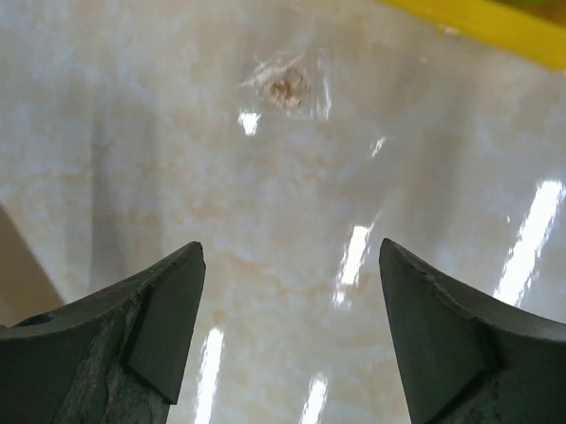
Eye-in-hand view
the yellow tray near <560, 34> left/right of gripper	right
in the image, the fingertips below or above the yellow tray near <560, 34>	below
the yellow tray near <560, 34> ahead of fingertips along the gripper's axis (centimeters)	3.7
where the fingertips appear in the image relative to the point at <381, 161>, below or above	below
